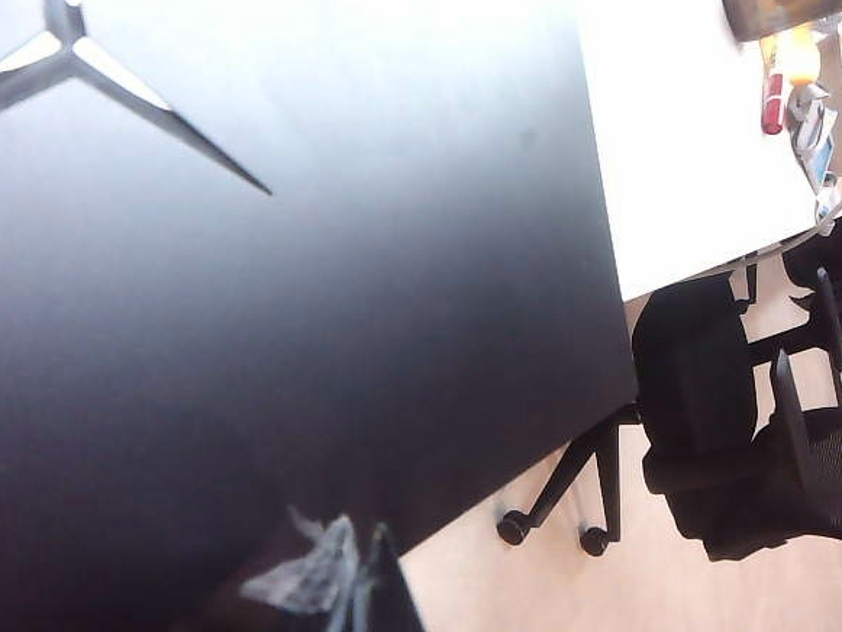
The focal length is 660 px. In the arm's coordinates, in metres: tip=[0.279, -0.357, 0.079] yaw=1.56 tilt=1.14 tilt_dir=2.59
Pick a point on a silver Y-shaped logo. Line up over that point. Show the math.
Silver Y-shaped logo: at (73, 61)
Spot straight below the gripper: (258, 547)
Error right in the image ≈ -0.047 m
Error up in the image ≈ 0.066 m
Image right, in the arm's axes = (cos(yaw), sin(yaw)) = (cos(1.56), sin(1.56)) = (0.011, 1.000)
Image up, in the arm's axes = (-sin(yaw), cos(yaw)) = (-1.000, 0.011)
Move = error right * image right + error up * image up = -0.047 * (0.011, 1.000) + 0.066 * (-1.000, 0.011) = (-0.067, -0.046) m
Target = tip + move = (0.279, -0.357) + (-0.067, -0.046) = (0.212, -0.403) m
Distance to move = sqrt((-0.067)^2 + (-0.046)^2) = 0.081 m
Already lined up (within 0.02 m)? 0.081 >= 0.02, so no
